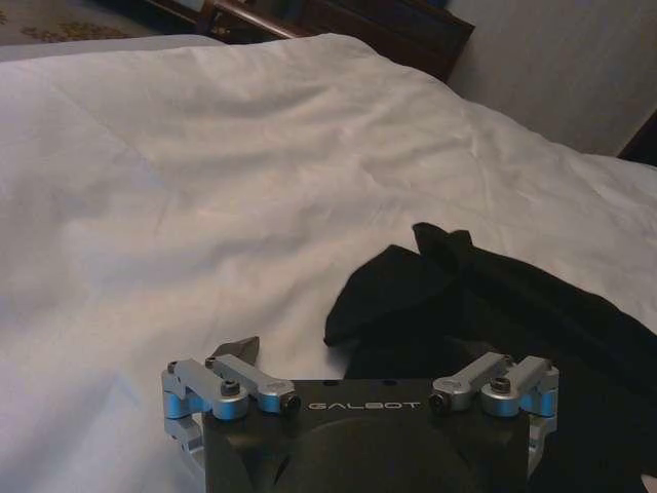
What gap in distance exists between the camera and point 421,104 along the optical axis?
3.002 feet

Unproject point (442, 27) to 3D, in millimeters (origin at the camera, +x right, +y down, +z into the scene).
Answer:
(719, -1453, 2624)

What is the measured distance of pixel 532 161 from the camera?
3.025 ft

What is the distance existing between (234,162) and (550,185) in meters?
0.679

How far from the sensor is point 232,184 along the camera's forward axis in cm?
32.7

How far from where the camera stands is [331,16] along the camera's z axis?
2720mm

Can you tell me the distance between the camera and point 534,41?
2.967 metres

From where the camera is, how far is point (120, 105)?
30.5 cm

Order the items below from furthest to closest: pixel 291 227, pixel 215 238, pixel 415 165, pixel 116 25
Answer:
pixel 116 25 > pixel 415 165 > pixel 291 227 > pixel 215 238

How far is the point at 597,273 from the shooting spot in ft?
1.607

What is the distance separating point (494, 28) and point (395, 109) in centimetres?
279.8

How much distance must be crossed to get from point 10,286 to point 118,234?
6.2 centimetres

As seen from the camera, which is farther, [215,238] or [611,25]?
[611,25]

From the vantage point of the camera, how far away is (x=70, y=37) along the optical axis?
2.140 metres

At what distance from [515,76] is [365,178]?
10.700ft

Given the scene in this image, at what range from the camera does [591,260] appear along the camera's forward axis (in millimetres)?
519

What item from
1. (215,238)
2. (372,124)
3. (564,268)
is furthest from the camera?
(372,124)

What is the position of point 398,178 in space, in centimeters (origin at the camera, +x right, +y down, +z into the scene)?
(8.1, -8.9, 49.5)

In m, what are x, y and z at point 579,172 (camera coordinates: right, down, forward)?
(0.666, -0.213, 1.088)

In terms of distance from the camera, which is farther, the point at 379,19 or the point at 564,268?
the point at 379,19

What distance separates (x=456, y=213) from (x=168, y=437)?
380mm

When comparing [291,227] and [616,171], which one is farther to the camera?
[616,171]

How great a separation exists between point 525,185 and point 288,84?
43.7cm
